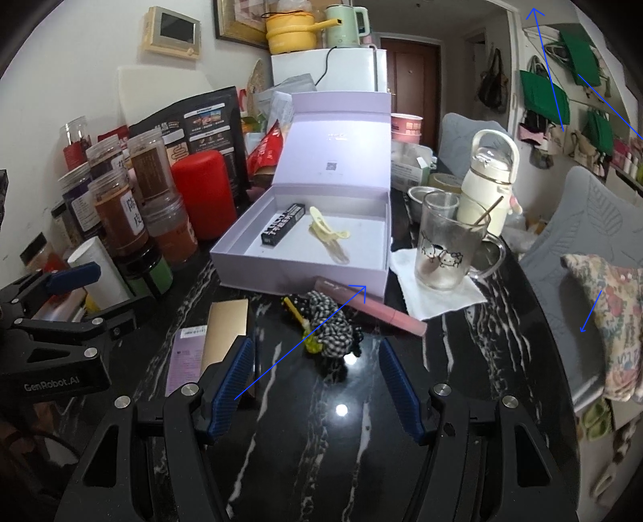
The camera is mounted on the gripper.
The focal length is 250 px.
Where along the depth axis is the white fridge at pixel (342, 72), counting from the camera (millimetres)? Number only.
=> 783
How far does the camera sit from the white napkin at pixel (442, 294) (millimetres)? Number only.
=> 285
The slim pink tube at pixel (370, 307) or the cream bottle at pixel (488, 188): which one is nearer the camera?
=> slim pink tube
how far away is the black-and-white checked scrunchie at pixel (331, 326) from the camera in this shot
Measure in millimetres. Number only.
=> 214
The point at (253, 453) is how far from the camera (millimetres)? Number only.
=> 167
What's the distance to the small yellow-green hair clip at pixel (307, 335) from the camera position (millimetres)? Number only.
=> 232
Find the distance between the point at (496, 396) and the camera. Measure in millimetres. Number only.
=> 178
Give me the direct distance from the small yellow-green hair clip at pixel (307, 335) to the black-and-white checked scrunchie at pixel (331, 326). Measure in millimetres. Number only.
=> 32
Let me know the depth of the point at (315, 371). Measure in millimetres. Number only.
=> 228
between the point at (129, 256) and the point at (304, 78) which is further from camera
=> point at (304, 78)
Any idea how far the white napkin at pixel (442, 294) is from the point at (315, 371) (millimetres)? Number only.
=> 183
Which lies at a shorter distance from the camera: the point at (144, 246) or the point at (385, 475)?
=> point at (385, 475)
